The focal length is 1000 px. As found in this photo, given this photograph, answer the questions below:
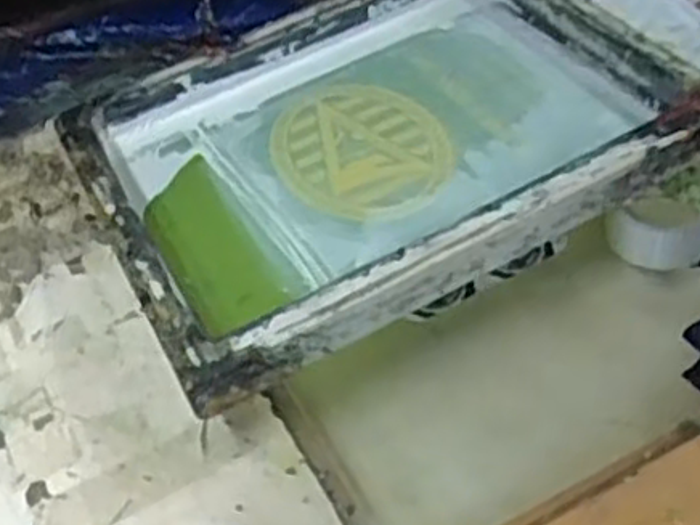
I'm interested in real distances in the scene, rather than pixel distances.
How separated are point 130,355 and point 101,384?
0.107 ft

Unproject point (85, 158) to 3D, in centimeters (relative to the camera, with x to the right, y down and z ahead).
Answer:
(-23.1, -9.1, 88.3)

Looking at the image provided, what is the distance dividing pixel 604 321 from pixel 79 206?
482 millimetres

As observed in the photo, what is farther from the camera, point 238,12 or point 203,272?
point 238,12

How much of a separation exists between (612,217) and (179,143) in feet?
1.342

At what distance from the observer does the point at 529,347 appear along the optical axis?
0.820 metres

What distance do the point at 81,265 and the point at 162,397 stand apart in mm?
169

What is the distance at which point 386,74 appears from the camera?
3.168ft

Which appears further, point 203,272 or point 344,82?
point 344,82

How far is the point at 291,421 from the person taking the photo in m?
0.770

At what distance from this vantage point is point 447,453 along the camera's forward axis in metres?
0.769

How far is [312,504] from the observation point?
72.0 cm

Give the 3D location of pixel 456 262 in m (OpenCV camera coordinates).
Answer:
(0.080, 0.000, 0.745)

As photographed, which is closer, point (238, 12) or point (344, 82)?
point (344, 82)

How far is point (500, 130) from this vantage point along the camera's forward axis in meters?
0.887

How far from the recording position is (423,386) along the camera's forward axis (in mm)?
807

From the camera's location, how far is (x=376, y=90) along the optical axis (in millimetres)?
945

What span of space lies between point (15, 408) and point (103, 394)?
0.235 feet

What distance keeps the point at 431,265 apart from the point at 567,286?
16.4cm

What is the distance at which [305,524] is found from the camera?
0.709 m

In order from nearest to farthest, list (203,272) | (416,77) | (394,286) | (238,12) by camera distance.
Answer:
(394,286) → (203,272) → (416,77) → (238,12)

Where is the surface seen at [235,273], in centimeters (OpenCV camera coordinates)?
(-9.4, 0.9, 82.3)

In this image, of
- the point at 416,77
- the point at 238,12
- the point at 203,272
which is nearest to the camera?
the point at 203,272
